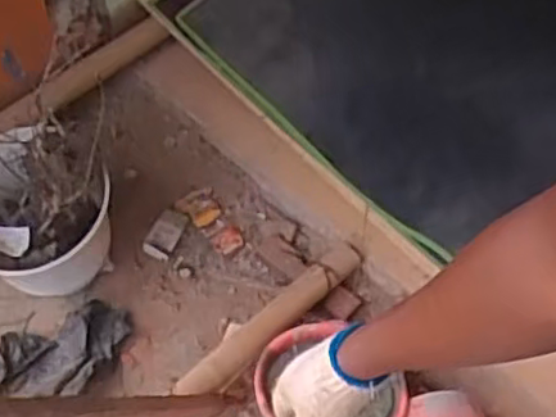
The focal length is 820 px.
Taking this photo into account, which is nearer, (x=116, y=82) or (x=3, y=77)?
(x=3, y=77)

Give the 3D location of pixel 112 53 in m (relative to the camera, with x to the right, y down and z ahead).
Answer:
(-0.346, -0.324, 1.705)

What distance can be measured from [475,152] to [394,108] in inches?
7.81

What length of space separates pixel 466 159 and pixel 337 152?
26.5 centimetres

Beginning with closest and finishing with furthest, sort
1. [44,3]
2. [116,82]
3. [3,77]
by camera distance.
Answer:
[3,77], [44,3], [116,82]

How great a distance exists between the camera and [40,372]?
151.1 cm

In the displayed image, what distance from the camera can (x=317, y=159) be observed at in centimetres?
163.5

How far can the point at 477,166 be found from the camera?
1649 millimetres

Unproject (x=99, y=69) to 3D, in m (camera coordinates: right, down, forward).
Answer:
(-0.369, -0.287, 1.690)

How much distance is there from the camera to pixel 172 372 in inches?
61.07

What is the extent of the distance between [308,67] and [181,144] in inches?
12.42

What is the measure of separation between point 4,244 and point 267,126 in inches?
22.76

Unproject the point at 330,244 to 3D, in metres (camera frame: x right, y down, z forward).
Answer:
(0.104, 0.071, 1.619)

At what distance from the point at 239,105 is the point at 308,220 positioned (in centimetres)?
28.9

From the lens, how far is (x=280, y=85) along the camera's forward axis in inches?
67.65

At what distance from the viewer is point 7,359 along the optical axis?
4.932 feet

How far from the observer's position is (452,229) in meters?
1.596

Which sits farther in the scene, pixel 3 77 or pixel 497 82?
pixel 497 82

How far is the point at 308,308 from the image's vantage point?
1554 millimetres

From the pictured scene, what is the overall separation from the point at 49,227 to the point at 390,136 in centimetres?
71.9

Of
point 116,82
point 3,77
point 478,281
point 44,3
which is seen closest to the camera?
point 478,281

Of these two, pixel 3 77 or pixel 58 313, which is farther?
pixel 58 313

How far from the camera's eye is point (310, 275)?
5.100 feet
